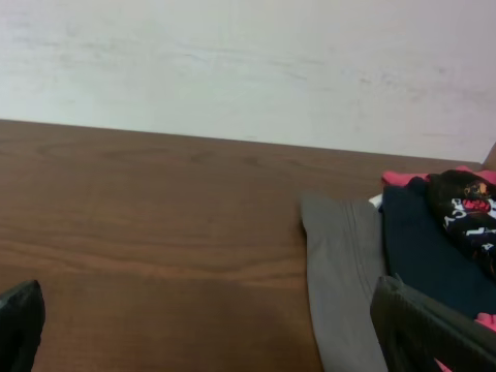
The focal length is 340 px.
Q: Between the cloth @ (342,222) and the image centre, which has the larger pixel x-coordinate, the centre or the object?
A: the object
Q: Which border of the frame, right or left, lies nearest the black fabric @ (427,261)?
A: right
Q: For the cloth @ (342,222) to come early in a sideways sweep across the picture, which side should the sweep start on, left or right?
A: right
